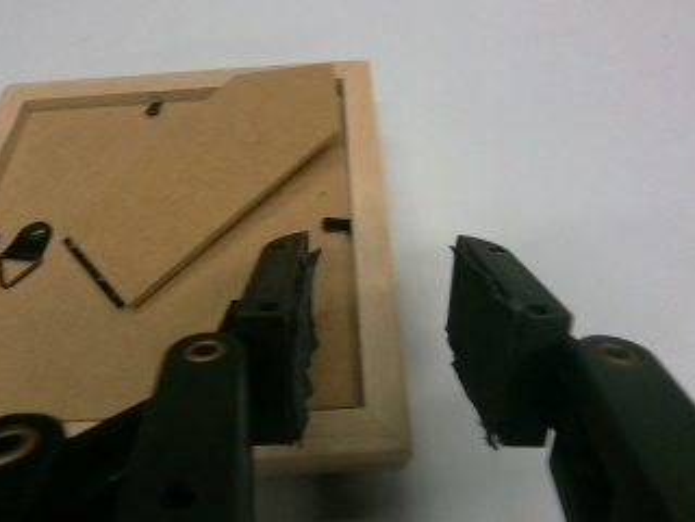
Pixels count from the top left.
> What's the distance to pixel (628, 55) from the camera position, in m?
0.194
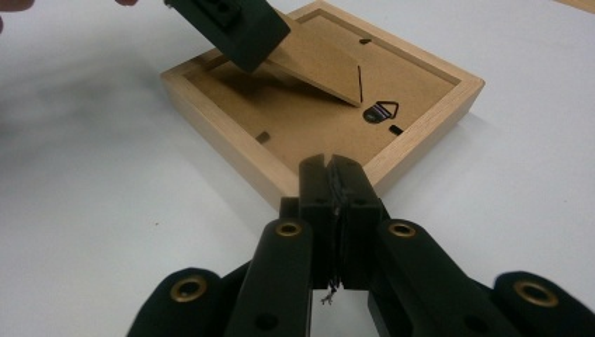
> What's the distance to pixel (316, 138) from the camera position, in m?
0.126
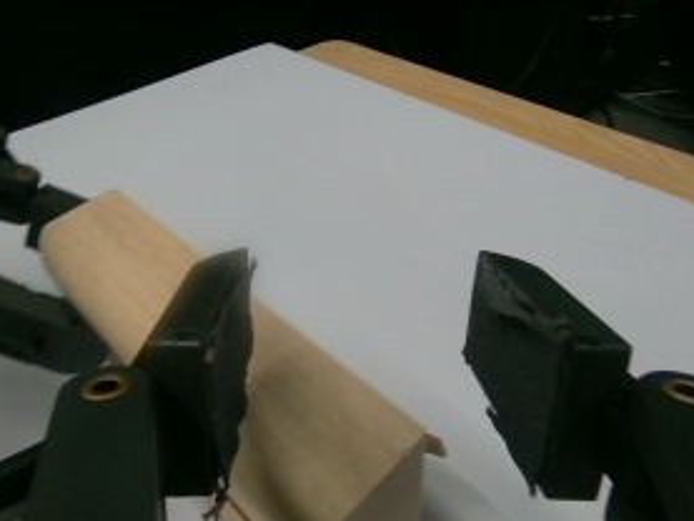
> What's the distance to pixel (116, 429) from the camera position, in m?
0.058
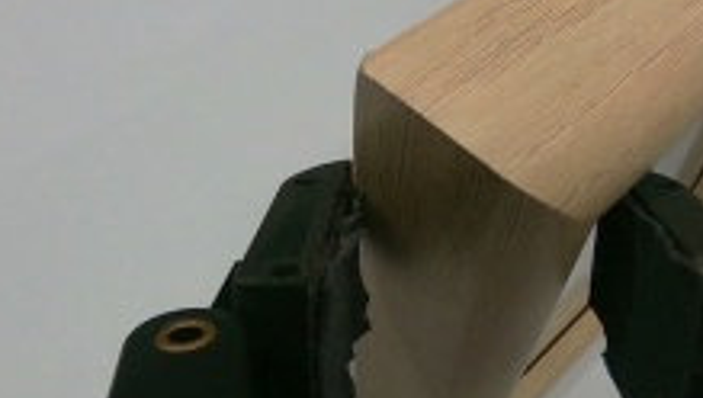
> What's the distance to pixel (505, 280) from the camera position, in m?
0.084
